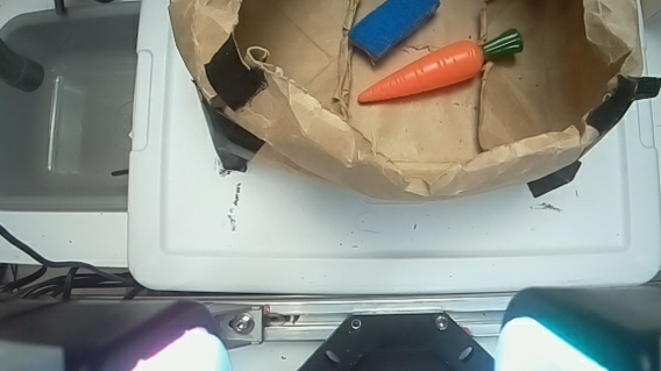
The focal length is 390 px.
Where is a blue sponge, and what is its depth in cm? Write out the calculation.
Position in the image: (397, 19)
Endpoints: (381, 3), (407, 37)
Apparent size = √((407 − 381)² + (37 − 3)²) = 43 px
Physical size ≈ 3.1 cm
Depth = focal length × physical size ÷ apparent size = 390 × 3.1 ÷ 43 = 28.1 cm
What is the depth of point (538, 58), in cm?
29.4
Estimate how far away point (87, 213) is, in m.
0.314
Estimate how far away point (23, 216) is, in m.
0.316
